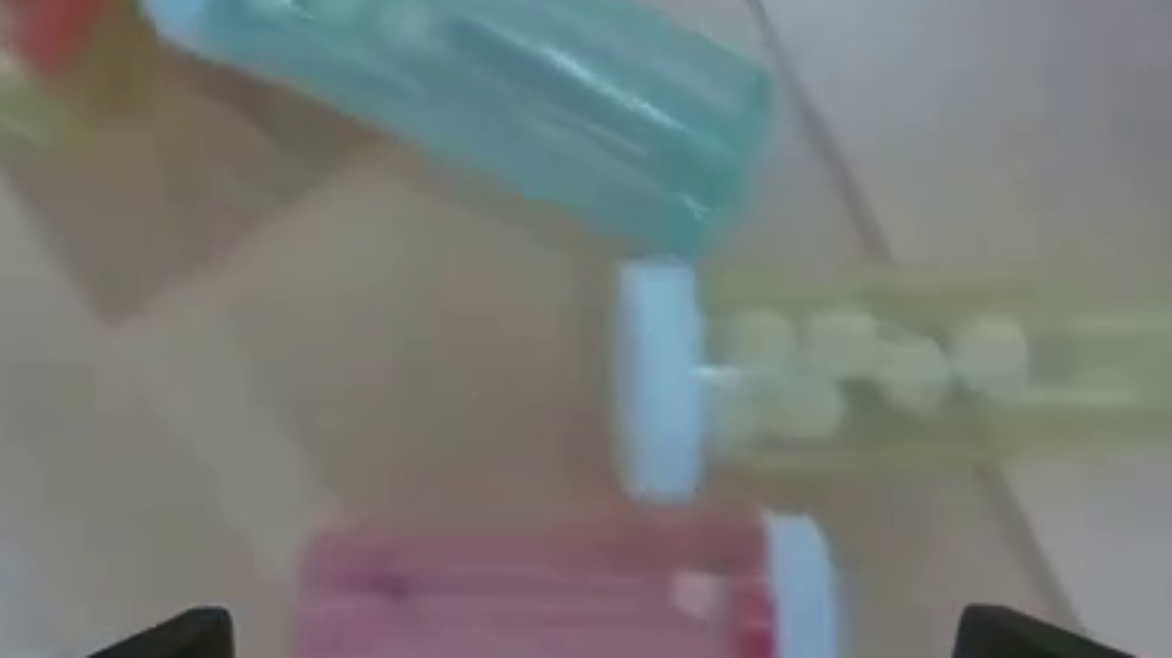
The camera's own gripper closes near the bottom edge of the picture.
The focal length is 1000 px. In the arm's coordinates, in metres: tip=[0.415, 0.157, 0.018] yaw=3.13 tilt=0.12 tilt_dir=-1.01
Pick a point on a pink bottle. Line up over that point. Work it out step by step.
Pink bottle: at (653, 610)
Spot straight below the gripper: (592, 562)
Error right in the picture ≈ 0.009 m
Error up in the picture ≈ -0.006 m
Picture right, in the arm's axes = (cos(yaw), sin(yaw)) = (cos(3.13), sin(3.13)) = (-1.000, 0.012)
Picture up, in the arm's axes = (-sin(yaw), cos(yaw)) = (-0.012, -1.000)
Move = error right × picture right + error up × picture up = 0.009 × (-1.000, 0.012) + (-0.006) × (-0.012, -1.000) = (-0.009, 0.006) m
Goal = tip + move = (0.415, 0.157) + (-0.009, 0.006) = (0.406, 0.163) m
Length of the move = √((-0.009)² + 0.006²) = 0.011 m
Lined up before moving (within 0.02 m)? 0.011 < 0.02, so yes
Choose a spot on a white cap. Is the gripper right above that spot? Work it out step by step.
White cap: at (659, 310)
Spot straight below the gripper: (592, 562)
Error right in the picture ≈ 0.006 m
Error up in the picture ≈ 0.036 m
Picture right, in the arm's axes = (cos(yaw), sin(yaw)) = (cos(3.13), sin(3.13)) = (-1.000, 0.012)
Picture up, in the arm's axes = (-sin(yaw), cos(yaw)) = (-0.012, -1.000)
Move = error right × picture right + error up × picture up = 0.006 × (-1.000, 0.012) + 0.036 × (-0.012, -1.000) = (-0.006, -0.036) m
Goal = tip + move = (0.415, 0.157) + (-0.006, -0.036) = (0.409, 0.121) m
Length of the move = √((-0.006)² + (-0.036)²) = 0.036 m
Lined up (within 0.02 m)? 0.036 ≥ 0.02, so no
